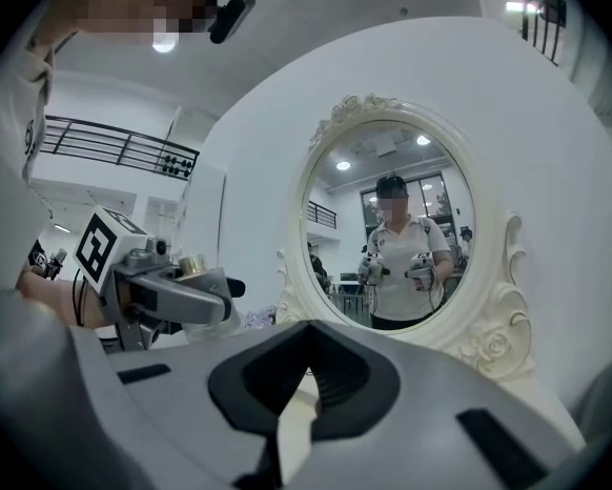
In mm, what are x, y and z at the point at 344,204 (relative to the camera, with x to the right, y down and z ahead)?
(115, -121, 460)

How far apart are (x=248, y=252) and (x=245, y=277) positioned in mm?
121

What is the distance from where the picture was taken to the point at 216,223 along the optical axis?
1.093m

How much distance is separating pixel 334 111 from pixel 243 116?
4.409 feet

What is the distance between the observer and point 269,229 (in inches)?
25.16

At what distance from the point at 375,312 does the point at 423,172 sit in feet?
1.198

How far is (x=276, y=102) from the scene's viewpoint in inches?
31.26

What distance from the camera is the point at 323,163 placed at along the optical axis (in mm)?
504

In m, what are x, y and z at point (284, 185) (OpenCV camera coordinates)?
(-0.085, -0.236, 0.604)

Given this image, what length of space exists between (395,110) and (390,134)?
0.066m

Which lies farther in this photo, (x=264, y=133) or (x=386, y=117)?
(x=264, y=133)

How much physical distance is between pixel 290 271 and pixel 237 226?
55.9cm

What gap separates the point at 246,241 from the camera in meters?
0.772

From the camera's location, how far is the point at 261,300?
0.633 m

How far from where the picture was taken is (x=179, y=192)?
2611mm

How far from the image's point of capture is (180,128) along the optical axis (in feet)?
10.372

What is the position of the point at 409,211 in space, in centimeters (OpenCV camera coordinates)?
(25.1, -8.0, 34.2)

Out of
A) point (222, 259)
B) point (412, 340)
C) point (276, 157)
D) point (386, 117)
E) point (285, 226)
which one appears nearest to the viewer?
point (412, 340)

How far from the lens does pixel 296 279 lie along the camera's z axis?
0.476 meters

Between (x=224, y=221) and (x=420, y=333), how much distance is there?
3.901 feet

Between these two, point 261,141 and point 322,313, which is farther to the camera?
point 261,141

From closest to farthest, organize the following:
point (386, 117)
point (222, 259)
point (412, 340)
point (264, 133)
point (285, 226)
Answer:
1. point (412, 340)
2. point (386, 117)
3. point (285, 226)
4. point (264, 133)
5. point (222, 259)
